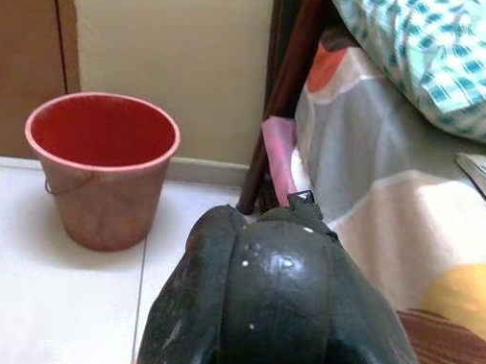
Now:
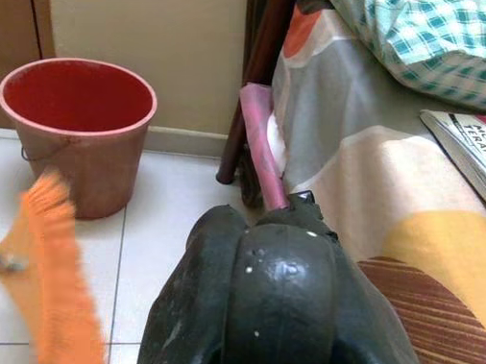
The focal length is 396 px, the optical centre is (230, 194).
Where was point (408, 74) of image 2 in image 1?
[444, 118]
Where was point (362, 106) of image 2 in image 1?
[394, 148]
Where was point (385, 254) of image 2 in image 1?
[427, 307]
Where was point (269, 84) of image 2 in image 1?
[292, 118]
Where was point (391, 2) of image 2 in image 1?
[423, 45]
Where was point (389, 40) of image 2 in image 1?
[424, 86]
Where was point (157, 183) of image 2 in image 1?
[177, 214]
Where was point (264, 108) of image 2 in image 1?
[287, 142]
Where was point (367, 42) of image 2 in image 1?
[397, 82]
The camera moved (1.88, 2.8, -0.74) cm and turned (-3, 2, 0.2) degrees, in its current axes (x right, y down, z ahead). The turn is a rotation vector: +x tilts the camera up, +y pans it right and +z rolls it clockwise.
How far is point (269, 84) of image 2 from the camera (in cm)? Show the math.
In image 1: (292, 118)
Lens distortion: small
Without the rotation = (292, 118) rotated by (3, -2, -0.2) degrees = (278, 96)
Shift in y = 96 - 84 = 12 px
Pixels from centre = 96 - 194 = -98 px
Depth = (focal length · move down - pixels from centre · move ahead) / shift = (396 · 2.8 - (-98) · (-0.74)) / 12 = (1108.8 - 72.52) / 12 = 1036.28 / 12 = 86.4 cm
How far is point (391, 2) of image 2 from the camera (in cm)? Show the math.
In image 1: (423, 45)
Lens distortion: small
Without the rotation = (423, 45) rotated by (3, -2, -0.2) degrees = (409, 23)
Shift in y = 23 - 2 = 21 px
Pixels from centre = 23 - 194 = -171 px
Depth = (focal length · move down - pixels from centre · move ahead) / shift = (396 · 2.8 - (-171) · (-0.74)) / 21 = (1108.8 - 126.54) / 21 = 982.26 / 21 = 46.8 cm
